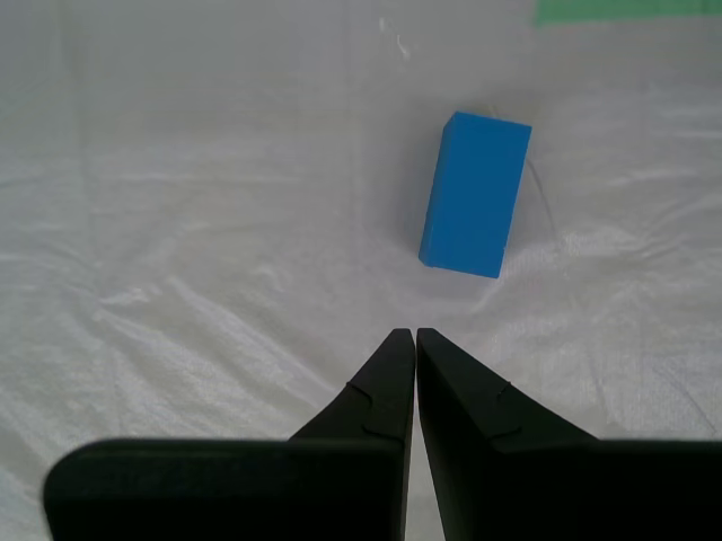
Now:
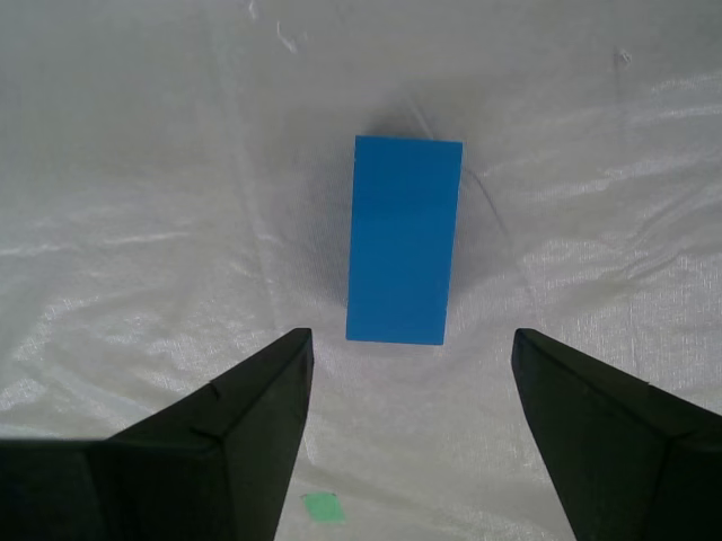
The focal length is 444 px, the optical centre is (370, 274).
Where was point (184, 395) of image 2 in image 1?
[273, 312]
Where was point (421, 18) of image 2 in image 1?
[504, 42]
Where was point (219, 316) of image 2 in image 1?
[314, 248]
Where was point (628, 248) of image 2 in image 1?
[642, 234]
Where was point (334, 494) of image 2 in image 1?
hidden
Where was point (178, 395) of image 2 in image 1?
[268, 311]
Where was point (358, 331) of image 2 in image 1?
[435, 259]
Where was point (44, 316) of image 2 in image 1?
[175, 232]
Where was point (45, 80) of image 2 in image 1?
[218, 52]
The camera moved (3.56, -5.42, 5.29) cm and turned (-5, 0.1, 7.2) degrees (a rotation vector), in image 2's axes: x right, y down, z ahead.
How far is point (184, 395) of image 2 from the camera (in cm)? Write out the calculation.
Match in image 1: (273, 312)
Lens distortion: small
Without the rotation = (273, 312) rotated by (5, -0.1, -7.2) degrees = (276, 285)
Disparity in y = 285 − 395 = -110 px
Pixels from centre = 285 − 274 = 11 px
Depth = (focal length × move down − pixels from centre × move ahead) ÷ disparity = (444 × (-5.42) − 11 × 5.29) ÷ (-110) = (-2406.48 − 58.19) ÷ (-110) = -2464.67 ÷ (-110) = 22.4 cm
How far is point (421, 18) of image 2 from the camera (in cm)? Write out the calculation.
Match in image 1: (504, 42)
Lens distortion: small
Without the rotation = (504, 42) rotated by (5, -0.1, -7.2) degrees = (476, -26)
Disparity in x = 476 − 421 = 55 px
Pixels from centre = 476 − 370 = 106 px
Depth = (focal length × move right − pixels from centre × move ahead) ÷ disparity = (444 × 3.56 − 106 × 5.29) ÷ 55 = (1580.64 − 560.74) ÷ 55 = 1019.9 ÷ 55 = 18.5 cm
